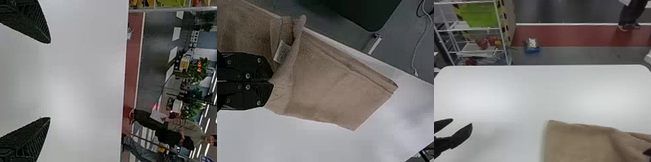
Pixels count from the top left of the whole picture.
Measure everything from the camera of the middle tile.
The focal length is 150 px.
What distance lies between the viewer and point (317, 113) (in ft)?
1.193

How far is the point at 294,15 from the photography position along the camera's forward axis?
984mm

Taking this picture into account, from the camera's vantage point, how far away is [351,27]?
1.128 metres

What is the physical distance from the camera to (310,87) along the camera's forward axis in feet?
1.028

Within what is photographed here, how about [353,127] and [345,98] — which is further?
[353,127]

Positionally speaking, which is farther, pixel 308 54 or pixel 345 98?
pixel 345 98

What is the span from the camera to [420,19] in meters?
1.254

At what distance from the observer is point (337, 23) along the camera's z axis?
1083 millimetres

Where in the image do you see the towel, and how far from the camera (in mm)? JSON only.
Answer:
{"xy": [329, 84], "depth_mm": 324}

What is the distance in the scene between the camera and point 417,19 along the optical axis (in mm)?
1249

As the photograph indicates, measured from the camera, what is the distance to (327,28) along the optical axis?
1.085 m

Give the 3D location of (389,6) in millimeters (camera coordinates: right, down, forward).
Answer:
(326, -379, 749)

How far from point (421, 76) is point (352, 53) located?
1.751 m

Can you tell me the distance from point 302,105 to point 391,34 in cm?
120.3

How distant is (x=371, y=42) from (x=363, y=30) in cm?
12.1

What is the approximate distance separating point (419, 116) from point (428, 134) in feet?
0.731

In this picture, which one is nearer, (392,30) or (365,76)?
(365,76)

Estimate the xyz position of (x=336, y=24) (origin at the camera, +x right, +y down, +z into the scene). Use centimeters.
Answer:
(7.7, -41.8, 108.4)
